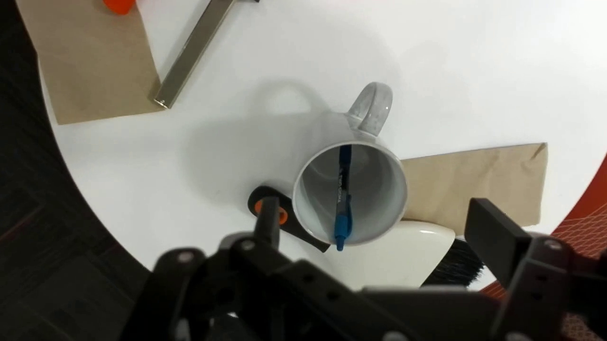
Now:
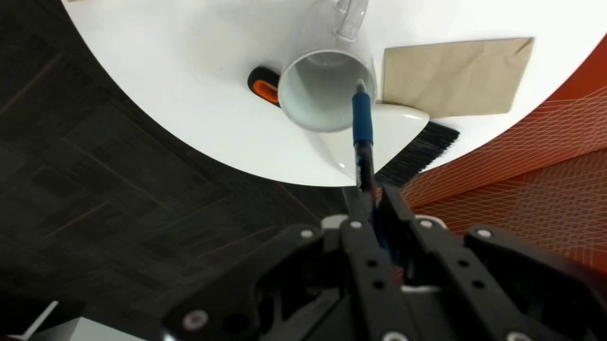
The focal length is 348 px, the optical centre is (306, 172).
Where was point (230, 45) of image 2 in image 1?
[229, 164]
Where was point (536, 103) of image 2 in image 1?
[565, 211]
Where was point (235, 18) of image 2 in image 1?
[237, 135]
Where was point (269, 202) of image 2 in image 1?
out of view
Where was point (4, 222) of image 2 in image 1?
out of view
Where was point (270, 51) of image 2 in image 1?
[273, 170]
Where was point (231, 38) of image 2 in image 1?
[231, 156]
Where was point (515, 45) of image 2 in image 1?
[529, 150]
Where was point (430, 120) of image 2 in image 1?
[456, 237]
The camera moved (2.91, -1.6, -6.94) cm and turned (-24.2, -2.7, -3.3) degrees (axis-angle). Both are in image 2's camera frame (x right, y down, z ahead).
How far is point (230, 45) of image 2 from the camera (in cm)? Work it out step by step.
In image 1: (229, 164)
Lens distortion: small
Corrected for the turn = (229, 164) rotated by (24.2, 2.7, 3.3) degrees = (244, 2)
Shift in y = 2 - 45 = -43 px
Pixels from centre = 2 - 172 = -170 px
Depth = (focal length * move down - pixels from centre * move ahead) / shift = (348 * (-1.6) - (-170) * (-6.94)) / (-43) = (-556.8 - 1179.8) / (-43) = -1736.6 / (-43) = 40.4 cm
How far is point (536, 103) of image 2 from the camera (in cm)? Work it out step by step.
In image 1: (565, 211)
Lens distortion: small
Corrected for the turn = (565, 211) rotated by (24.2, 2.7, 3.3) degrees = (603, 76)
Shift in x = 603 - 536 = 67 px
Pixels from centre = 603 - 306 = 297 px
Depth = (focal length * move right - pixels from centre * move ahead) / shift = (348 * 2.91 - 297 * (-6.94)) / 67 = (1012.68 - (-2061.18)) / 67 = 3073.86 / 67 = 45.9 cm
